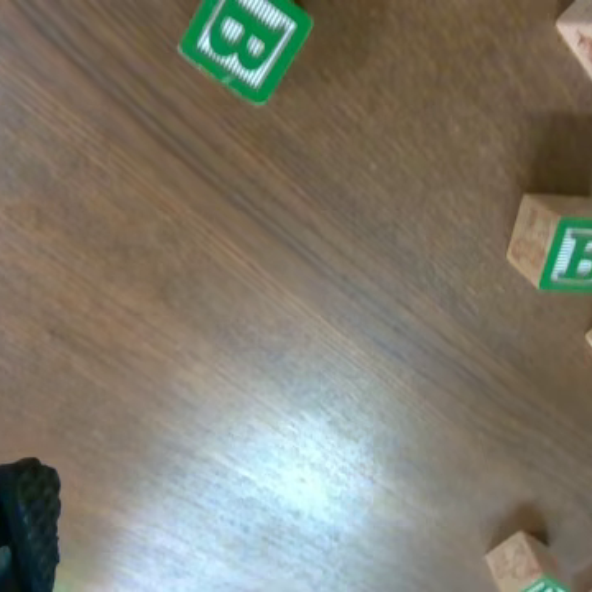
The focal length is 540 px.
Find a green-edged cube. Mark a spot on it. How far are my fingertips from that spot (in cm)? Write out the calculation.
Where the fingertips would meet: at (315, 486), depth ≈ 9.5 cm
Green-edged cube: at (571, 237), depth ≈ 19.7 cm
Forward = object depth − fingertip depth = 19.7 − 9.5 = 10.2 cm
Right of the fingertips ≈ 9.3 cm
Down from the fingertips ≈ -5.6 cm
Straight-line distance = √(forward² + right² + down²) = √(10.2² + 9.3² + (-5.6)²) = 14.9 cm
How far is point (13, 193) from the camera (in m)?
0.200
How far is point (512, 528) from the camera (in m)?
0.316
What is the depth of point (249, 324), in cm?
23.5
